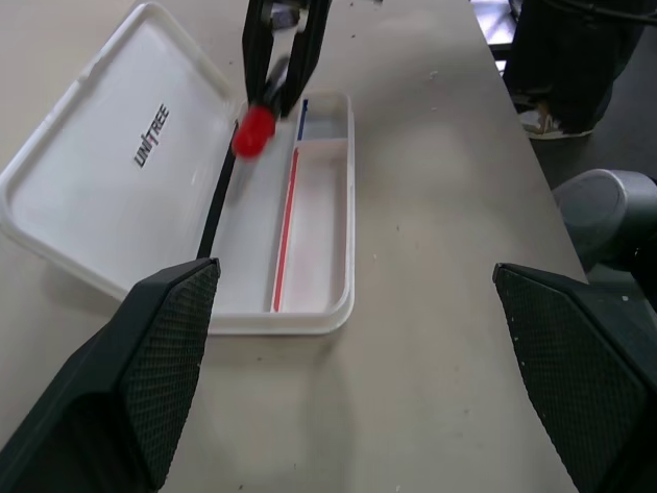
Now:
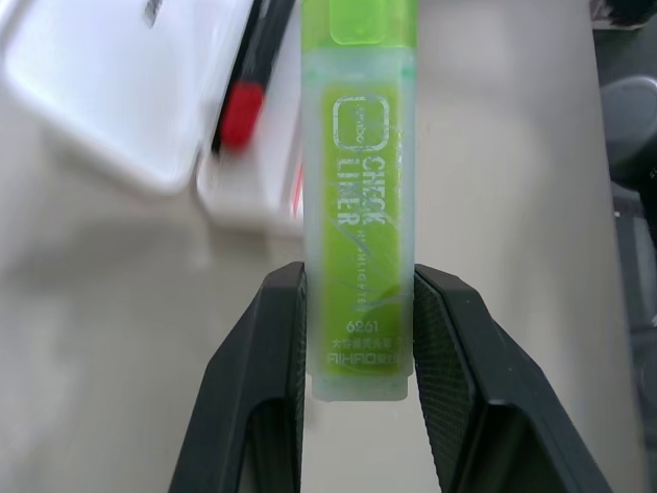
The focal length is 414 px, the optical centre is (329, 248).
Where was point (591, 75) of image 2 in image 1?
[529, 167]
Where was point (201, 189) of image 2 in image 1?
hidden
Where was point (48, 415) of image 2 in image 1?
out of view
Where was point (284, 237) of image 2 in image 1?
[262, 336]
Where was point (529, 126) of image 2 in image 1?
[480, 214]
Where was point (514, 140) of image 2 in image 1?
[468, 227]
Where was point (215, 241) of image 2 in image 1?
hidden
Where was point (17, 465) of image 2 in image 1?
out of view
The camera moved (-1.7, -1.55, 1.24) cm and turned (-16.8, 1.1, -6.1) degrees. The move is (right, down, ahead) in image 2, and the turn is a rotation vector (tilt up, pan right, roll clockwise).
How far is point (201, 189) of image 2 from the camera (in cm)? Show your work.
In image 1: hidden, so can't triangulate
Depth ≈ 19.0 cm
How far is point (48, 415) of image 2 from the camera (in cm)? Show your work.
In image 1: out of view, so can't triangulate
Depth ≈ 16.7 cm
